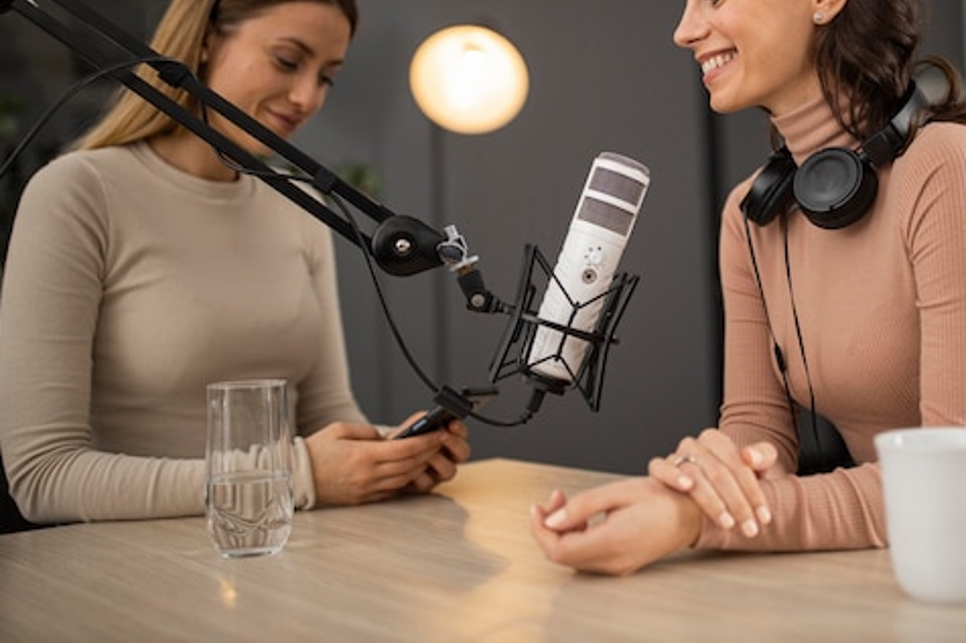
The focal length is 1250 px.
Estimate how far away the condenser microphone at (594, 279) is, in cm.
119.0
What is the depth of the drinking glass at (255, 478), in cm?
116.3
